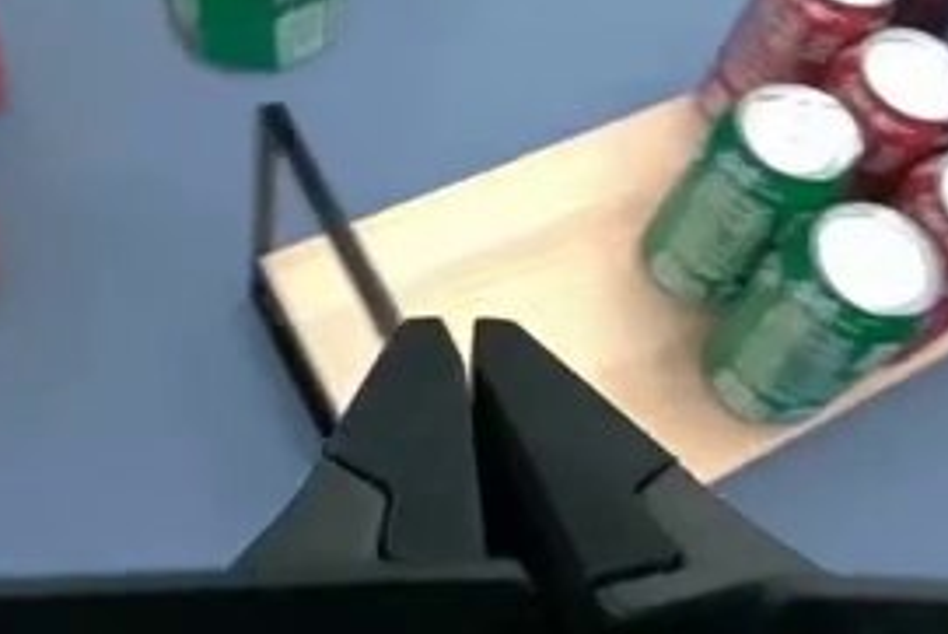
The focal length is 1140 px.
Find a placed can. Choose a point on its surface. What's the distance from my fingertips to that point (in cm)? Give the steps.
Where the fingertips would meet: at (474, 370), depth: about 10.9 cm
Placed can: at (764, 176), depth: about 49.4 cm
Ahead = object depth - fingertip depth = 49.4 - 10.9 = 38.5 cm
Right of the fingertips: about 16.4 cm
Down from the fingertips: about -1.9 cm
Distance = sqrt(ahead^2 + right^2 + down^2) = sqrt(38.5^2 + 16.4^2 + (-1.9)^2) = 41.9 cm
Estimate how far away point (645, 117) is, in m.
0.66
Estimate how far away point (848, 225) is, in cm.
48.0
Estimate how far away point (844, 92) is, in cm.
54.2
